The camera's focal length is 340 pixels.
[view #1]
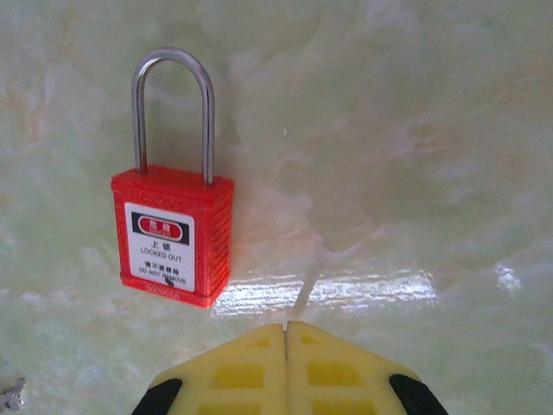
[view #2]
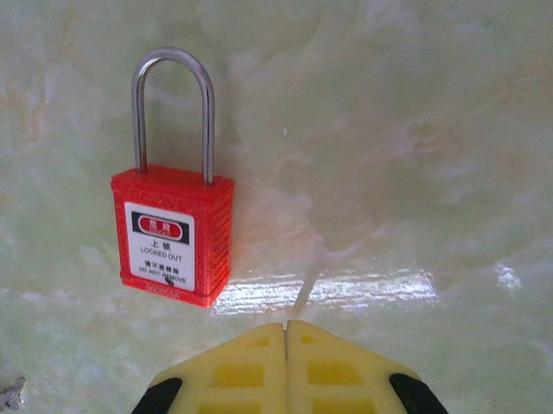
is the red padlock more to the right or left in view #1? left
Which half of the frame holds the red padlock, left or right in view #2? left
